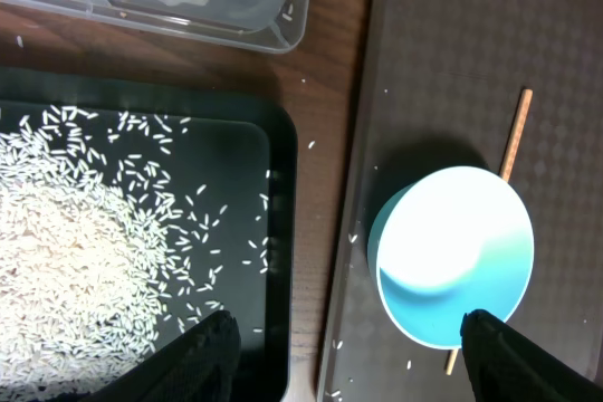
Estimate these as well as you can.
For the bowl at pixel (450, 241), what's the left/right correction for the gripper? -> It's 0.08 meters to the right.
To aim at the black tray at pixel (239, 141), where should the TCP go, across and up or down? -> The offset is 0.07 meters to the left and 0.01 meters up.
How much more forward travel do the fingers need to be level with the bowl? -> The bowl is 0.17 meters ahead.
How far back from the lens is the black tray at pixel (239, 141)? -> Estimated at 0.23 meters.
